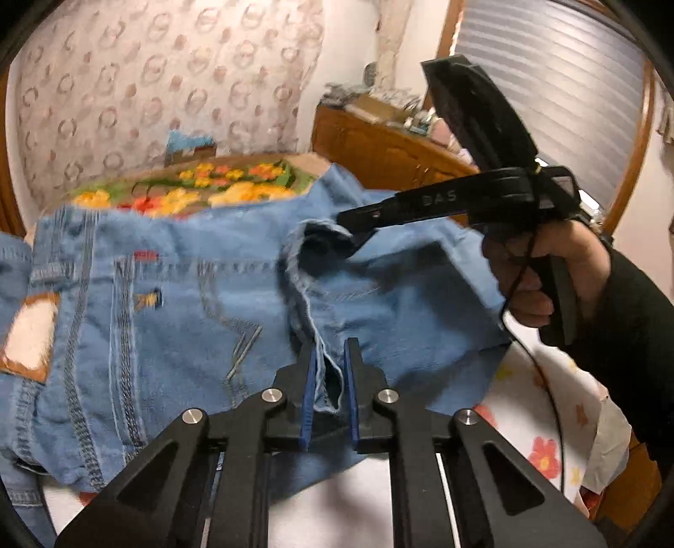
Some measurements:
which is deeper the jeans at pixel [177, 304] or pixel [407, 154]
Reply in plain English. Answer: Out of the jeans at pixel [177, 304] and pixel [407, 154], the one further from the camera is pixel [407, 154].
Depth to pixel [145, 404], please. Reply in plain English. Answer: The distance between the camera and pixel [145, 404] comes out to 99 millimetres.
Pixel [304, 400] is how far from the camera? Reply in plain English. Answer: In this image, the depth of pixel [304, 400] is roughly 81 millimetres.
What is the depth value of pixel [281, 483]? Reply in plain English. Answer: The picture puts pixel [281, 483] at a depth of 105 millimetres.
